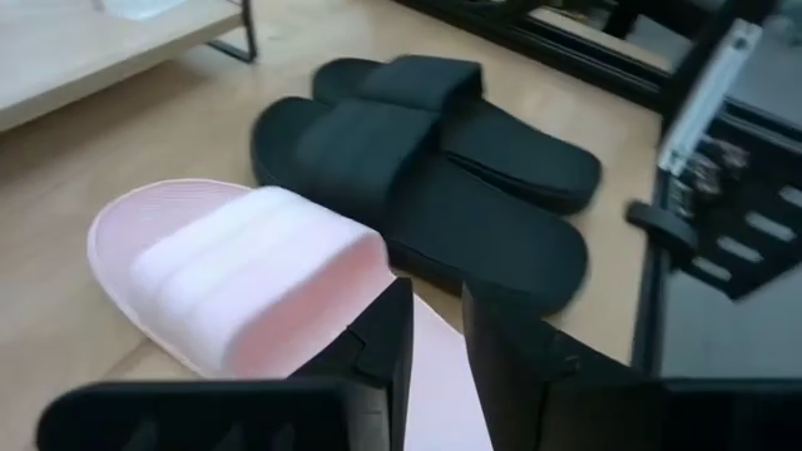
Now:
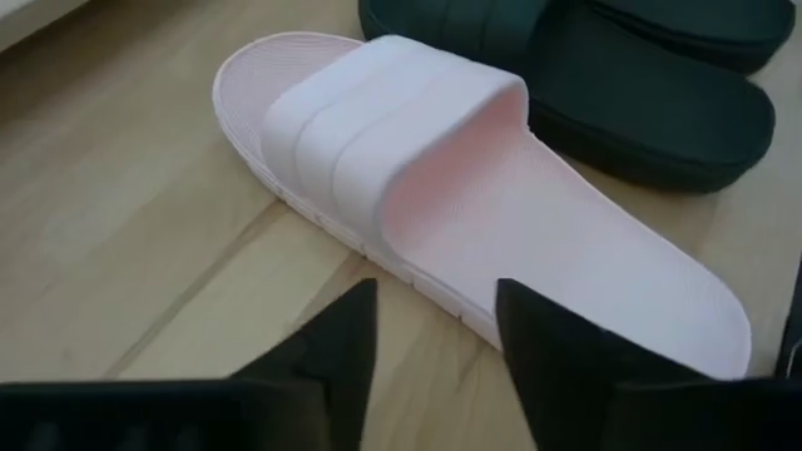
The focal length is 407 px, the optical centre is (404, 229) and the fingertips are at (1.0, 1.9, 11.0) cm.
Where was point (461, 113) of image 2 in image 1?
[314, 265]
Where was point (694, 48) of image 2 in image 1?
[529, 193]
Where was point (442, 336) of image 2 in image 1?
out of view
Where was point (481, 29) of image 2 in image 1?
[348, 186]
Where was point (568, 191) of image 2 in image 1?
[418, 324]
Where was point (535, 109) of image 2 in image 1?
[395, 248]
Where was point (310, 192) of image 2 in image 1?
[171, 338]
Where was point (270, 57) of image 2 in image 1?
[148, 205]
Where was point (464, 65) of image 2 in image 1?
[325, 219]
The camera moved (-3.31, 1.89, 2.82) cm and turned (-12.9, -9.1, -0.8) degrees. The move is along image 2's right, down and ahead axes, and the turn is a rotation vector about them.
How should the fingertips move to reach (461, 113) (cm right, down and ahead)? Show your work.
Match in image 1: (314, 265)
Lens distortion: small
Corrected for the turn = (314, 265) rotated by (12.9, 9.1, 0.8) degrees = (380, 172)
Parallax in x = 380 - 461 = -81 px
Pixels from centre = 380 - 404 = -24 px
Depth = (focal length * move right - pixels from centre * move ahead) / parallax = (407 * (-3.31) - (-24) * 2.82) / (-81) = (-1347.17 - (-67.68)) / (-81) = -1279.49 / (-81) = 15.8 cm
Right of the camera = (x - centre x) * depth / focal length = (461 - 404) * 15.8 / 407 = 2.2 cm
Down from the camera = (y - centre y) * depth / focal length = (113 - 229) * 15.8 / 407 = -4.5 cm
From the fingertips = (right, down, depth) - fingertips = (2.2, -4.5, 15.8) - (1.0, 1.9, 11.0) = (1.2, -6.4, 4.8) cm
Between the fingers? no
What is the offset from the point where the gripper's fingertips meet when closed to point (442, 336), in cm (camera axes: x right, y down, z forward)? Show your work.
Match in image 1: out of view, so can't triangulate
Estimated depth ~ 17.2 cm
Right of the camera = (x - centre x) * depth / focal length = (442 - 404) * 17.2 / 407 = 1.6 cm
Down from the camera = (y - centre y) * depth / focal length = (336 - 229) * 17.2 / 407 = 4.5 cm
From the fingertips = (right, down, depth) - fingertips = (1.6, 4.5, 17.2) - (1.0, 1.9, 11.0) = (0.6, 2.6, 6.2) cm
Between the fingers? no
